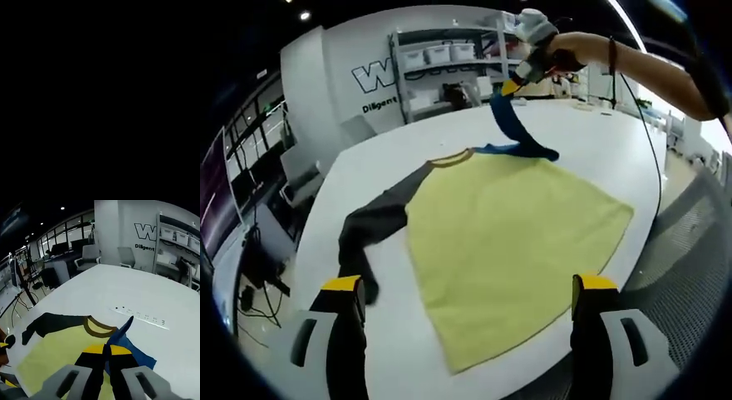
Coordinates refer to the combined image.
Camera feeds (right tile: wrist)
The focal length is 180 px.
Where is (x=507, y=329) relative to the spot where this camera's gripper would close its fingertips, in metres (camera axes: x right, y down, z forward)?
(0.041, 0.082, 0.018)

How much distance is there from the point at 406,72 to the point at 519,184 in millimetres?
2058

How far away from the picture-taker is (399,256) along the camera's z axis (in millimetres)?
236

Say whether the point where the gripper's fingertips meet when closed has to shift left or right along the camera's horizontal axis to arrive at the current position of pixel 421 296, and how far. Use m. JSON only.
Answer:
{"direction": "left", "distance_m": 0.055}

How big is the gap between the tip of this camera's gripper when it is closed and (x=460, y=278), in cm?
8.7

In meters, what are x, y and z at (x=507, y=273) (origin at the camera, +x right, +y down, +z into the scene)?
(0.045, 0.089, 0.196)

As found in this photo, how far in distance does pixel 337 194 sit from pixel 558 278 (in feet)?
1.86

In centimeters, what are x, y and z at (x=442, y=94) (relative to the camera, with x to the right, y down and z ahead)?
(-40.4, -156.4, 227.3)

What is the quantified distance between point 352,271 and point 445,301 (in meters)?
0.15

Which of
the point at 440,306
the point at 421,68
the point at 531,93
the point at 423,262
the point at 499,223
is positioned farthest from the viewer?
the point at 421,68

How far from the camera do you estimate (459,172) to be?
0.40 metres

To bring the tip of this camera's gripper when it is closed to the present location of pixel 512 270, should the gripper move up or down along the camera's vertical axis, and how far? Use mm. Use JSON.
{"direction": "down", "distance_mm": 36}

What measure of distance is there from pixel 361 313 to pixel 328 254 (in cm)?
27.8

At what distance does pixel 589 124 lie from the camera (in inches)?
26.62

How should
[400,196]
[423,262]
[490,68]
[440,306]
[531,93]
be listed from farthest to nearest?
[490,68], [531,93], [400,196], [423,262], [440,306]

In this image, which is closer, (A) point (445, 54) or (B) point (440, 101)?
(A) point (445, 54)

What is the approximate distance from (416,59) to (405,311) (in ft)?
7.78

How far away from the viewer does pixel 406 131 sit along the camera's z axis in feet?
2.75

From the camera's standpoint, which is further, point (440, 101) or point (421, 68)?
point (440, 101)

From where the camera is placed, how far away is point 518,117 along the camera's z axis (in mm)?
792

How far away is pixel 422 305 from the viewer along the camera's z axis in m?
0.18

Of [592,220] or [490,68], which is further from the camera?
[490,68]

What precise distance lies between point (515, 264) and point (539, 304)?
0.06m

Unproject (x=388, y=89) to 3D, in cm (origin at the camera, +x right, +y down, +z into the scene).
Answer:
(-118.5, -159.4, 201.3)

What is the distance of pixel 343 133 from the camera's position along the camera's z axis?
69.16 inches

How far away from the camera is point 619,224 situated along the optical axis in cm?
21.5

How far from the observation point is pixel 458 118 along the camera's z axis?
88.9 cm
